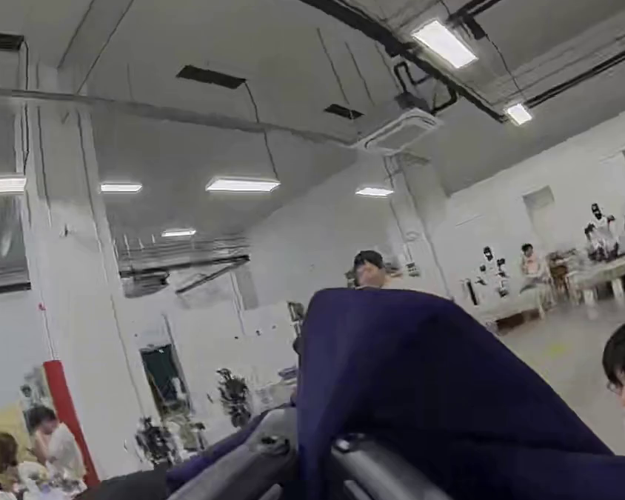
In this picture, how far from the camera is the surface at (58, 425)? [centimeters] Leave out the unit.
313.6

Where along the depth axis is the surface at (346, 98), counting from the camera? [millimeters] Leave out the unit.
7852

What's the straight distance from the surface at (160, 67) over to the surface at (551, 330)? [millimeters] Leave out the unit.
6885

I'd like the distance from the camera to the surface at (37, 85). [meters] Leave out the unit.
4.210

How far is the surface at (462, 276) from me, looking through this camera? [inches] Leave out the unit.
329.3

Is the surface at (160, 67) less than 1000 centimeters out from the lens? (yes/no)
Yes.

